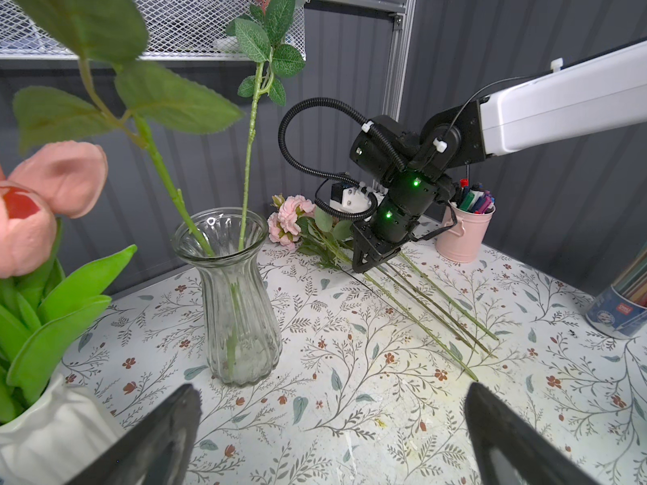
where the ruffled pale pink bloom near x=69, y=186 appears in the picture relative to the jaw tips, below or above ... Above.
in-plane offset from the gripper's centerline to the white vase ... 19 cm left; 11 cm down.
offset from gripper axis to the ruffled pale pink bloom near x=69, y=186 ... 14 cm left; 5 cm up.
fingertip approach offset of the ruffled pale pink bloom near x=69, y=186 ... 8 cm.
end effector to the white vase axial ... 5 cm.
